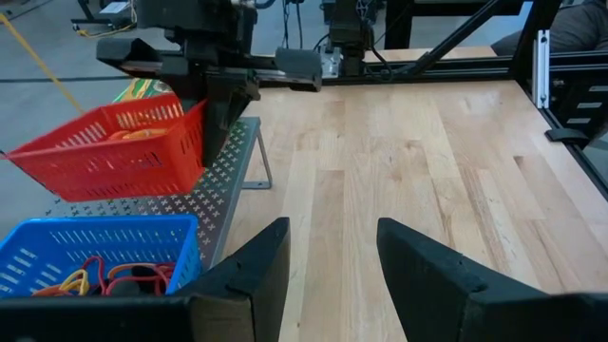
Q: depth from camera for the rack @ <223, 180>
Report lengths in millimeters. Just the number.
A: 340
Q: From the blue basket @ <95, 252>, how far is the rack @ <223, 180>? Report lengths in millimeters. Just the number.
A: 134
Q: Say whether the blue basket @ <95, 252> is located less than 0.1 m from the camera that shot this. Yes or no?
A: no
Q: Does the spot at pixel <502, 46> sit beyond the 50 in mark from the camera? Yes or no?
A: no
